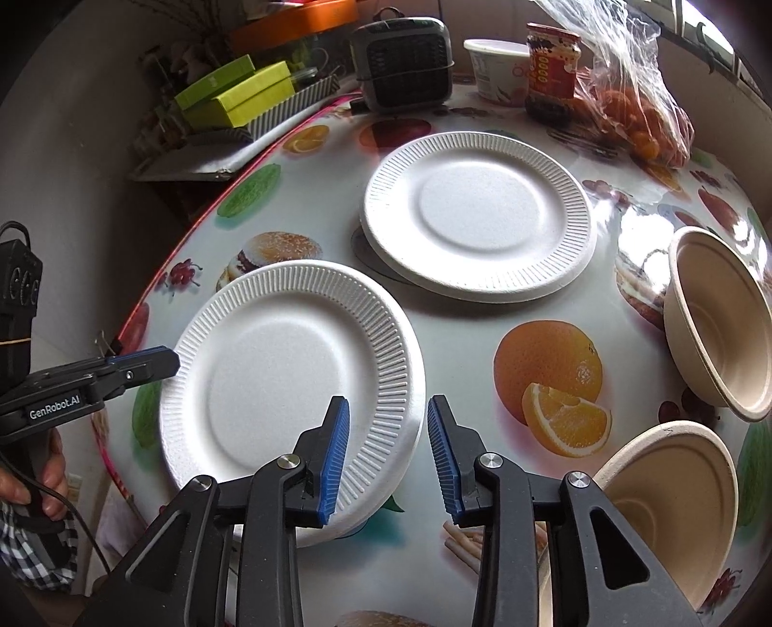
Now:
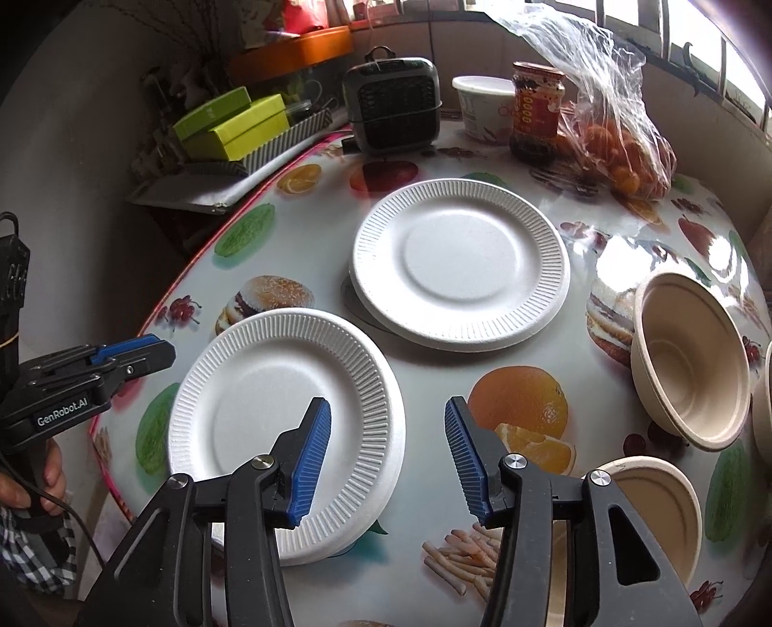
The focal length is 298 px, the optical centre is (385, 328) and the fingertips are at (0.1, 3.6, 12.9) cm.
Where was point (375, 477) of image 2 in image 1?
[393, 444]
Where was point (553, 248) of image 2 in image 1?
[578, 201]
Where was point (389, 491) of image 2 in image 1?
[407, 460]
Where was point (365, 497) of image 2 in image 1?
[381, 467]
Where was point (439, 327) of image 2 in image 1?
[460, 276]
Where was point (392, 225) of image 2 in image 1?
[406, 175]
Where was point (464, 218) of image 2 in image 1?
[482, 169]
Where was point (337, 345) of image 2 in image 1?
[349, 297]
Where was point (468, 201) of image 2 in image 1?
[485, 153]
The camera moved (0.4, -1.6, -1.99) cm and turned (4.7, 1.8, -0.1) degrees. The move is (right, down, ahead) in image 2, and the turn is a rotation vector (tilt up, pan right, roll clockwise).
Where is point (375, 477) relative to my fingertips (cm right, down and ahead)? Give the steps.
In image 1: (393, 444)
Lens distortion: small
With the camera's turn undone = (393, 444) rotated by (-4.7, -1.8, 0.1) degrees = (384, 473)
Shift in x = 384 - 375 = 9 px, too small to triangulate
Depth by eye ~ 14.5 cm
Right of the camera ~ -0.5 cm
Down from the camera ~ 8.0 cm
From the fingertips = (right, down, depth) - fingertips = (-0.5, 8.0, 14.5) - (0.1, 3.6, 12.9) = (-0.6, 4.4, 1.6) cm
Between the fingers? no
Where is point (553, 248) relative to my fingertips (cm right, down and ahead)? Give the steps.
In image 1: (578, 201)
Lens distortion: too large to triangulate
Depth by eye ~ 20.7 cm
Right of the camera ~ 13.6 cm
Down from the camera ~ -6.4 cm
From the fingertips = (right, down, depth) - fingertips = (13.6, -6.4, 20.7) - (0.1, 3.6, 12.9) = (13.5, -10.0, 7.8) cm
Between the fingers? no
